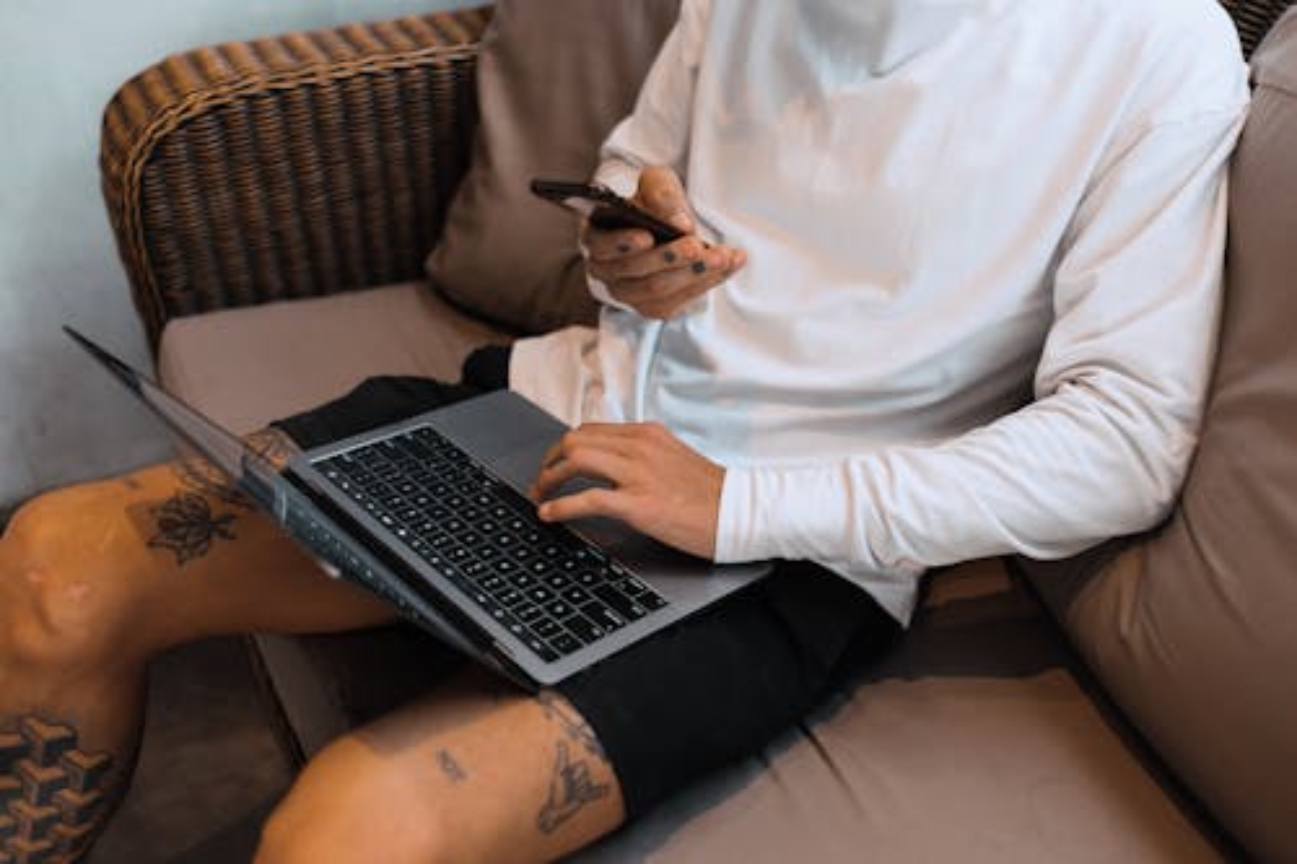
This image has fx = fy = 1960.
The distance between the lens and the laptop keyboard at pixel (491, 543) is 131.3 centimeters.
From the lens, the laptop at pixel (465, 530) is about 132.1 centimeters away.
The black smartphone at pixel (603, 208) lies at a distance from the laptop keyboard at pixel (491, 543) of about 24.8 centimeters.
